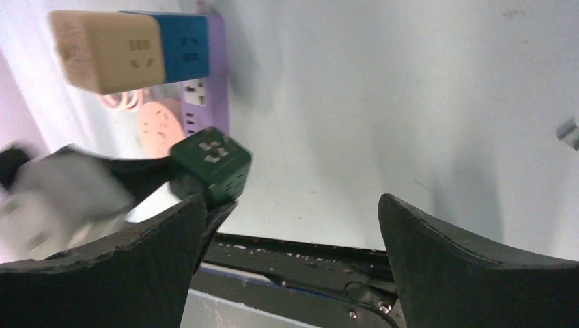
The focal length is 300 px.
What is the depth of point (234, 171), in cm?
25.4
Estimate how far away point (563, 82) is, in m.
0.20
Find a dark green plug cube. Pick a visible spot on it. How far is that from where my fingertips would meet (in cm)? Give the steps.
Where the fingertips would meet: pixel (290, 199), depth: about 14.9 cm
Dark green plug cube: pixel (212, 160), depth: about 24.9 cm
Forward = object depth - fingertip depth = 24.9 - 14.9 = 10.0 cm
Right of the fingertips: about -6.7 cm
Down from the fingertips: about -2.1 cm
Total distance = sqrt(forward^2 + right^2 + down^2) = sqrt(10.0^2 + (-6.7)^2 + (-2.1)^2) = 12.2 cm
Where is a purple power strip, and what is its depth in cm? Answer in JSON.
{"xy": [203, 91], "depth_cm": 33.3}
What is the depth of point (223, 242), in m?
0.47
